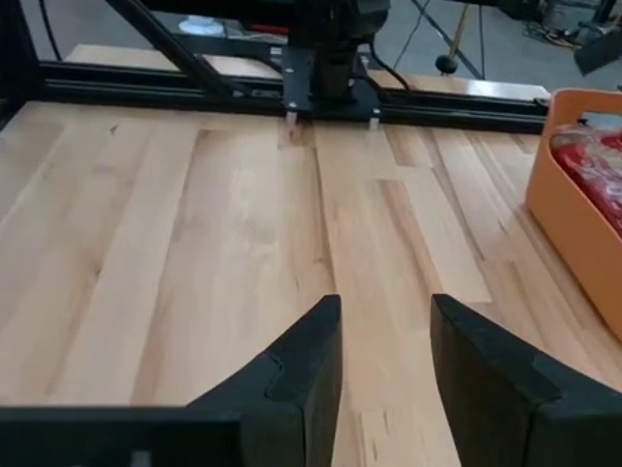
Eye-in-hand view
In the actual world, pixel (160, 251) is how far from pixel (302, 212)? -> 13.4 centimetres
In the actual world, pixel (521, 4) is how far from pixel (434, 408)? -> 476.6 centimetres
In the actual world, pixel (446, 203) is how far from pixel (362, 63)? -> 31.1 centimetres
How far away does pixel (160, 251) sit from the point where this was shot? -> 38.2 centimetres
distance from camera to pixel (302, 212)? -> 43.7 centimetres
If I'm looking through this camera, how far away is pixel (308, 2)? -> 51.9 centimetres
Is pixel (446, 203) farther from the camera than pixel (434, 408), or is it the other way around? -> pixel (446, 203)
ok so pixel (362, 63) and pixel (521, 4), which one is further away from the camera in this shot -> pixel (521, 4)
